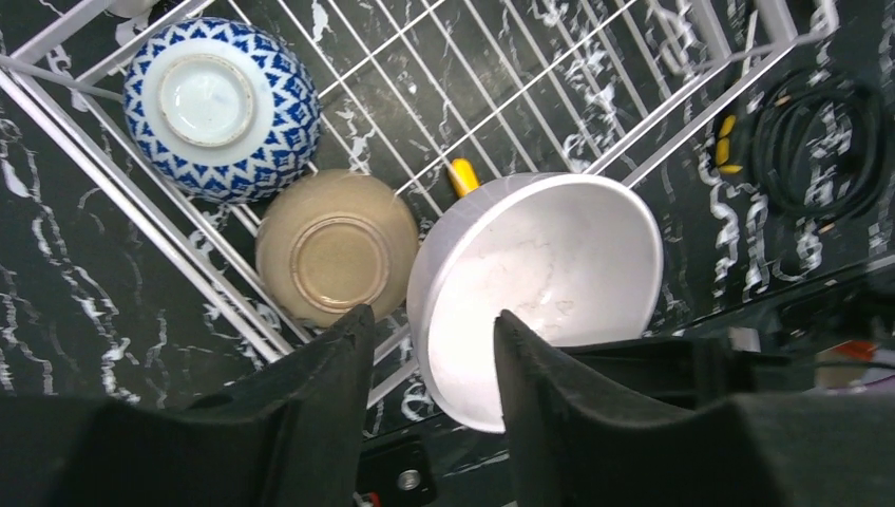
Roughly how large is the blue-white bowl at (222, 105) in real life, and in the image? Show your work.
Actual size ≈ 10.3 cm
Opposite edges: (167, 175), (277, 41)
Size in the image = √((277 − 167)² + (175 − 41)²) = 173 px
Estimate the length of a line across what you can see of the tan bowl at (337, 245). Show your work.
Actual size ≈ 9.7 cm
Opposite edges: (317, 324), (354, 173)
Size in the image = √((354 − 317)² + (324 − 173)²) = 155 px
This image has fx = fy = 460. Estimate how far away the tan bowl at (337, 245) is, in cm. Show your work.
Depth = focal length × actual size / size in the image = 460 × 9.7 / 155 = 28.8 cm
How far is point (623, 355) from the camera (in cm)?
19.7
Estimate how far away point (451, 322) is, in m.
0.196
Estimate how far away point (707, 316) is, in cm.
47.5
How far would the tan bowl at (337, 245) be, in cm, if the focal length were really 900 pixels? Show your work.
Depth = focal length × actual size / size in the image = 900 × 9.7 / 155 = 56.3 cm
